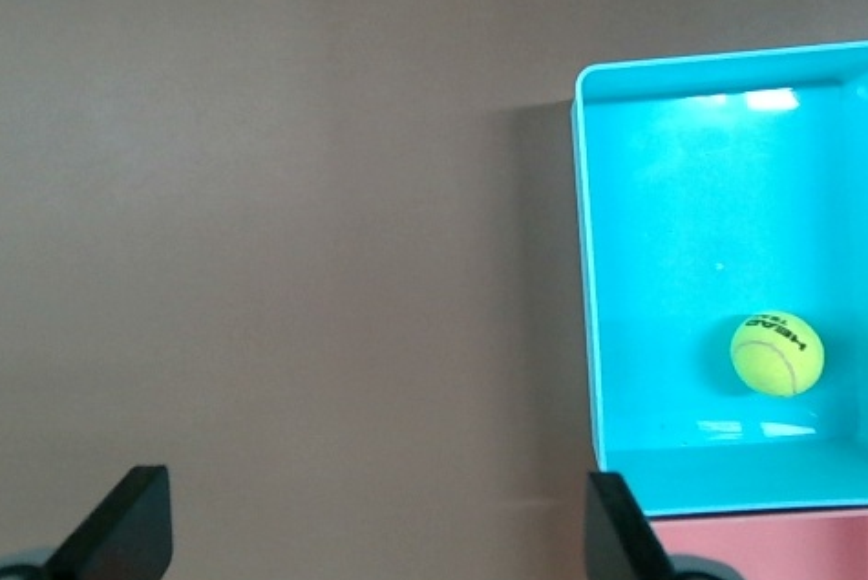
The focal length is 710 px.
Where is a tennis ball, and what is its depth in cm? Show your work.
Pixel: (775, 354)
Edge pixels: (777, 313), (777, 396)
Apparent span = 396 − 313 = 83 px
Real span ≈ 6.2 cm
Distance from the camera = focal length × real span ÷ apparent span = 710 × 6.2 ÷ 83 = 53.0 cm
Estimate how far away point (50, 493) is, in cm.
63.4
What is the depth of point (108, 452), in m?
0.629
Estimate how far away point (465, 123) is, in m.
0.595
